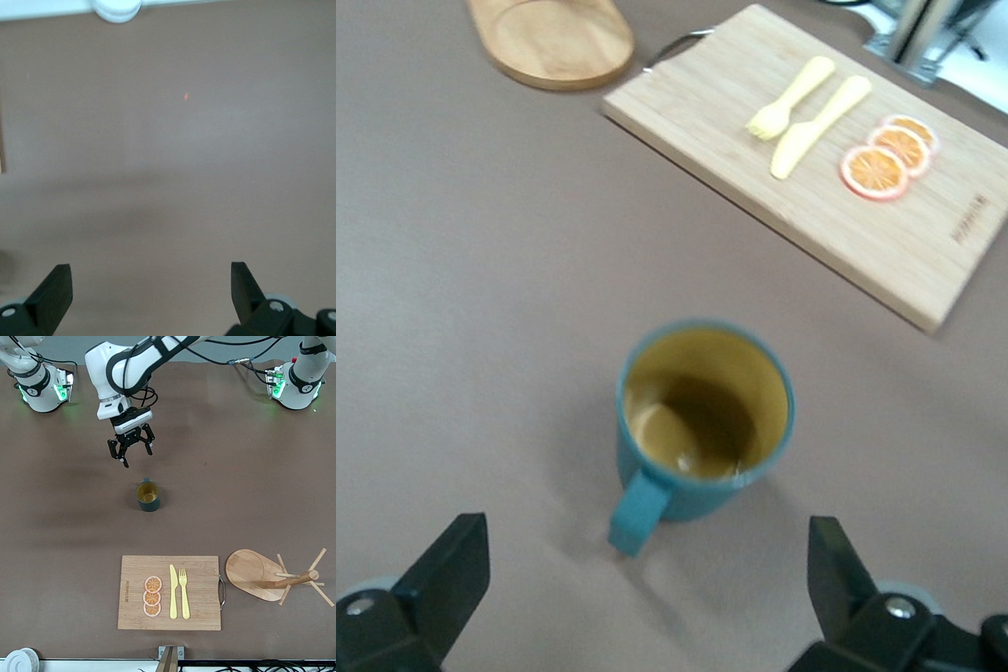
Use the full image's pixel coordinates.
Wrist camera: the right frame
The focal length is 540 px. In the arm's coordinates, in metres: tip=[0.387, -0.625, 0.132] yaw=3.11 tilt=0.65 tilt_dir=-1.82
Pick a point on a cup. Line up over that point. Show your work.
Cup: at (706, 406)
Spot straight below the gripper: (621, 600)
Gap right in the image ≈ 0.049 m
Gap up in the image ≈ 0.110 m
Image right, in the arm's axes = (cos(yaw), sin(yaw)) = (cos(3.11), sin(3.11)) = (-1.000, 0.032)
Image up, in the arm's axes = (-sin(yaw), cos(yaw)) = (-0.032, -1.000)
Move = gap right · image right + gap up · image up = 0.049 · (-1.000, 0.032) + 0.110 · (-0.032, -1.000) = (-0.053, -0.108) m
Goal = tip + move = (0.387, -0.625) + (-0.053, -0.108) = (0.334, -0.733) m
Length of the move = √((-0.053)² + (-0.108)²) = 0.120 m
Lined up before the move (within 0.02 m)? 0.120 ≥ 0.02, so no
